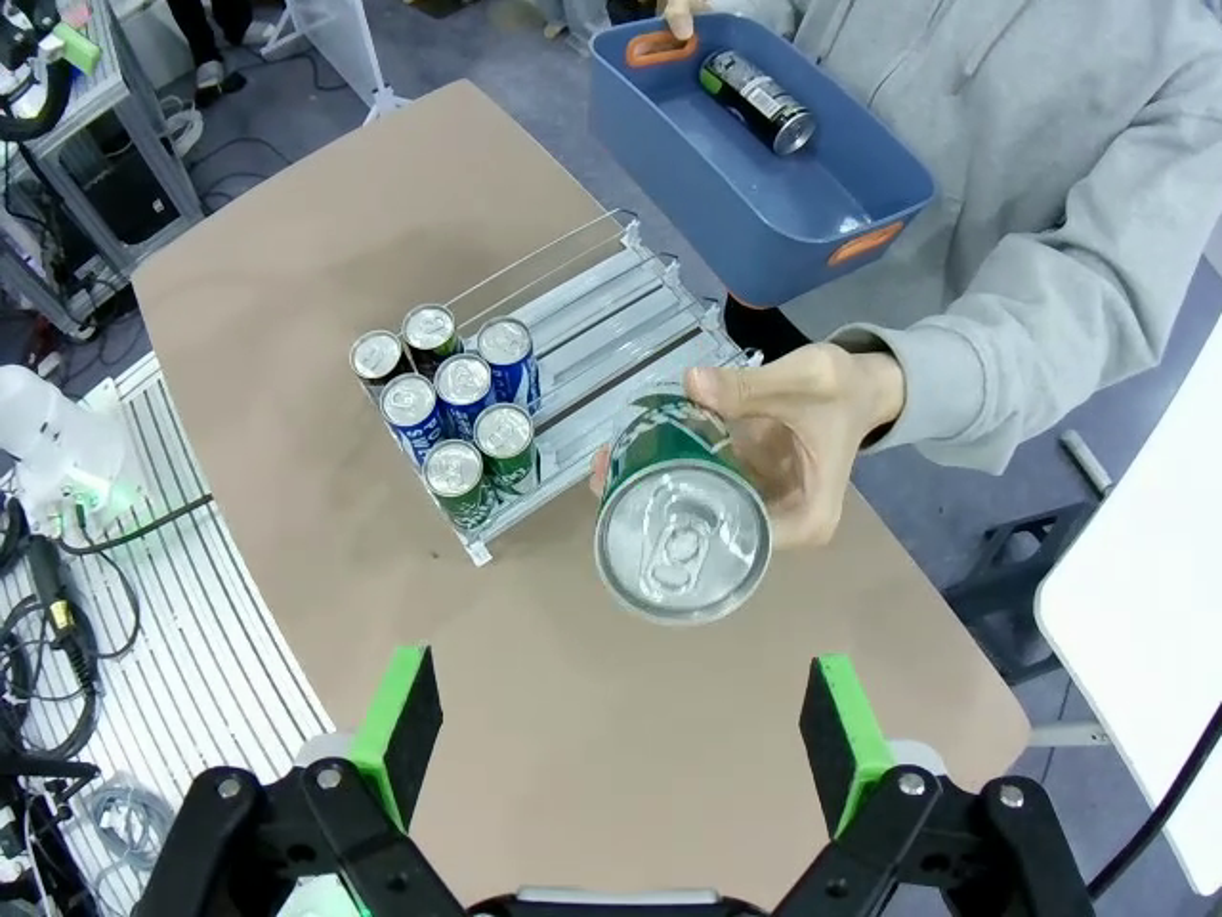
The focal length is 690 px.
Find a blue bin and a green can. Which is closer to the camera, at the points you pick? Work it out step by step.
Blue bin: at (753, 214), depth ≈ 44.4 cm
Green can: at (451, 469), depth ≈ 57.0 cm
Comparison: 44.4 < 57.0
Closer: blue bin
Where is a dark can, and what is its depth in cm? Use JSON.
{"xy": [778, 119], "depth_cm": 54.3}
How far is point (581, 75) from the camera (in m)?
2.093
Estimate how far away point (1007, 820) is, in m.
0.080
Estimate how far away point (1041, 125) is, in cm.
42.2
